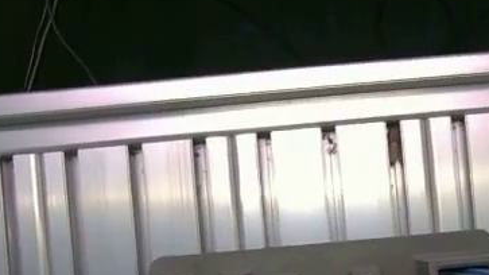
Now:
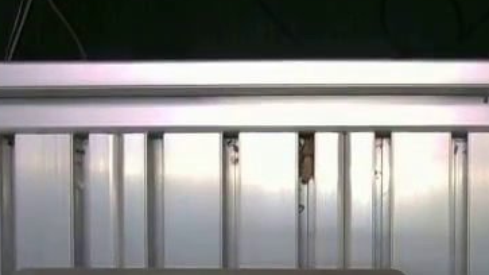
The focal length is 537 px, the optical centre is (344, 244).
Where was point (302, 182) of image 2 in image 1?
[390, 164]
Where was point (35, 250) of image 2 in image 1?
[167, 241]
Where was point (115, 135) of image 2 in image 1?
[228, 137]
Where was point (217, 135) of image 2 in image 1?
[317, 130]
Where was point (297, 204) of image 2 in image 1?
[389, 183]
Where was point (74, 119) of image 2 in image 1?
[193, 126]
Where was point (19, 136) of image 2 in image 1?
[146, 145]
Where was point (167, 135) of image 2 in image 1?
[274, 133]
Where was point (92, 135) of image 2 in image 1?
[208, 139]
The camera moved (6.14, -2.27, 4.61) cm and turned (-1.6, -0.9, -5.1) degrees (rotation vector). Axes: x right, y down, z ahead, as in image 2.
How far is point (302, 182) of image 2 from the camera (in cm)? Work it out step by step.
Match in image 1: (390, 164)
Lens distortion: small
With the camera's turn undone = (390, 164) rotated by (1.6, 0.9, 5.1) degrees = (406, 153)
Shift in x = 406 - 302 = 104 px
Pixels from centre = 406 - 344 = 62 px
Depth = (focal length * move right - pixels from centre * move ahead) / shift = (537 * 6.14 - 62 * 4.61) / 104 = (3297.18 - 285.82) / 104 = 3011.36 / 104 = 29.0 cm
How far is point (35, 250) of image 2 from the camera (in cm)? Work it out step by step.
Match in image 1: (167, 241)
Lens distortion: small
With the camera's turn undone = (167, 241) rotated by (1.6, 0.9, 5.1) degrees = (178, 211)
Shift in x = 178 - 35 = 143 px
Pixels from centre = 178 - 344 = -166 px
Depth = (focal length * move right - pixels from centre * move ahead) / shift = (537 * 6.14 - (-166) * 4.61) / 143 = (3297.18 - (-765.26)) / 143 = 4062.44 / 143 = 28.4 cm
